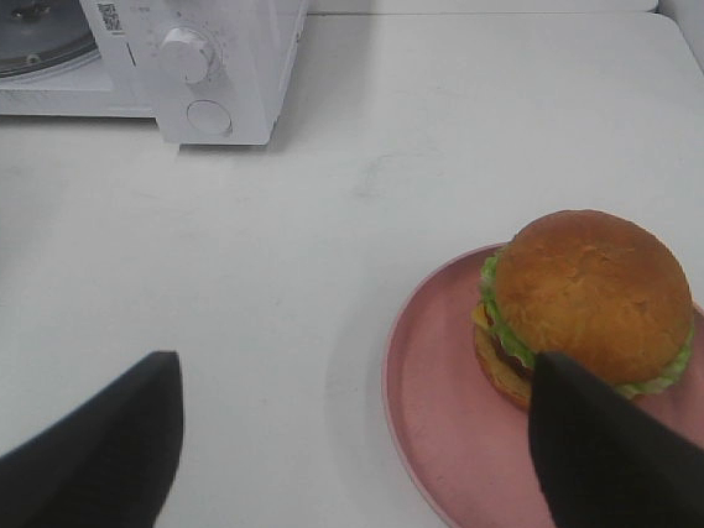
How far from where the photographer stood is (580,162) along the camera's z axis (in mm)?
518

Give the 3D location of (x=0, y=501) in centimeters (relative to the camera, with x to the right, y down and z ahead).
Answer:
(-3.8, 2.6, 7.0)

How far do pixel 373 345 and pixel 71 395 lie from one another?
0.646 ft

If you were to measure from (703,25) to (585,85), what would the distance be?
0.138 meters

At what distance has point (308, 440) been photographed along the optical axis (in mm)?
378

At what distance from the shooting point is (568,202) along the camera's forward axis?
0.490 metres

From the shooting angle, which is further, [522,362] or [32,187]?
[32,187]

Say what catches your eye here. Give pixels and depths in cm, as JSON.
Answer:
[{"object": "round pink plate", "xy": [432, 419], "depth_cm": 37.5}, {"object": "burger", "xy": [592, 301], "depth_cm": 30.7}]

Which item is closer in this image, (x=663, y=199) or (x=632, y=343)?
(x=632, y=343)

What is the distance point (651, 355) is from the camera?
1.011 feet

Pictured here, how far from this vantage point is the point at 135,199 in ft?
1.695

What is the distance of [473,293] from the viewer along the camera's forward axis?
1.391 ft

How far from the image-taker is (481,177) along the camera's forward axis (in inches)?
20.19

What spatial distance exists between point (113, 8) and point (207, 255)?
0.623 ft

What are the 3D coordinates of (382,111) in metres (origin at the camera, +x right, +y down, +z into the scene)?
(0.029, -0.143, 0.575)

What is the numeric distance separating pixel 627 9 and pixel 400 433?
0.558m

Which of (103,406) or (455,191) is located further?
(455,191)

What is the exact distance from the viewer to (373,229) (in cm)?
48.1
